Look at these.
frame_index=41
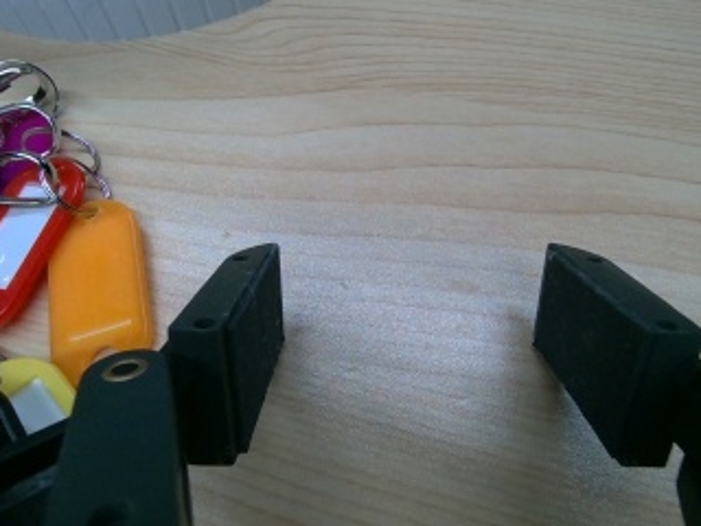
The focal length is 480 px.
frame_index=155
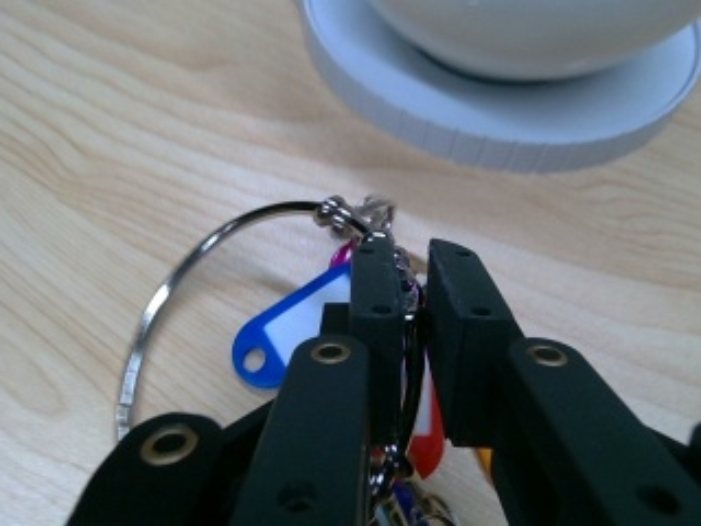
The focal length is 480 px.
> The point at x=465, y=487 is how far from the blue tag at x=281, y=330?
Around 6.2 centimeters, point to point.
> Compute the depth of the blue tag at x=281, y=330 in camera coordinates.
11.0 centimeters.
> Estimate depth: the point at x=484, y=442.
Maybe 8.0 centimeters.
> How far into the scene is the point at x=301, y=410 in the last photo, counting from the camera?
Depth: 6.0 centimeters.
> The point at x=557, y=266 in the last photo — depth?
The depth is 15.2 centimeters.
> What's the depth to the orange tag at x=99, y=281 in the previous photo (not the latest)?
That's 11.0 centimeters.
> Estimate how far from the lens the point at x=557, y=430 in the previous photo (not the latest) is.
The point at x=557, y=430 in the previous photo (not the latest) sits about 9.6 centimeters away.
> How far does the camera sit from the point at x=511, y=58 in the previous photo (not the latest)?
15.1 centimeters, roughly.
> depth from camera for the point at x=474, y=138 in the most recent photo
16.1 centimeters.
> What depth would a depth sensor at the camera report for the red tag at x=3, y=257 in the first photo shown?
Close to 11.2 centimeters.
